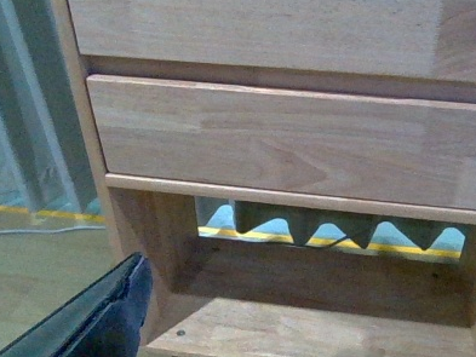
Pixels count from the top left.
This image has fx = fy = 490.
[request] Compute the distance along the gripper's forward axis from the finger tips to the drawers at pixel <337, 10>.
[reply] 15.8 inches.
